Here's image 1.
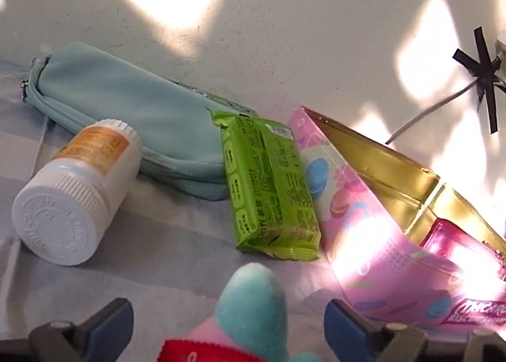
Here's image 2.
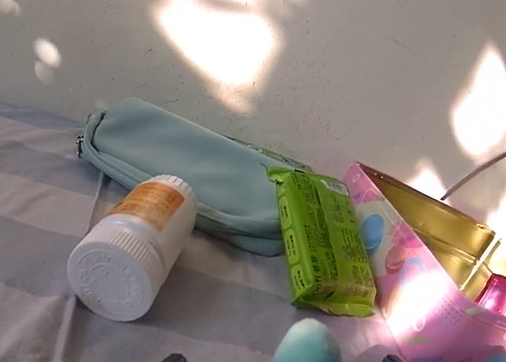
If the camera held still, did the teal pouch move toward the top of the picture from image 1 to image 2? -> no
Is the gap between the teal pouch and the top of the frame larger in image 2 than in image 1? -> yes
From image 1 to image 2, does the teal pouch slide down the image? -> yes
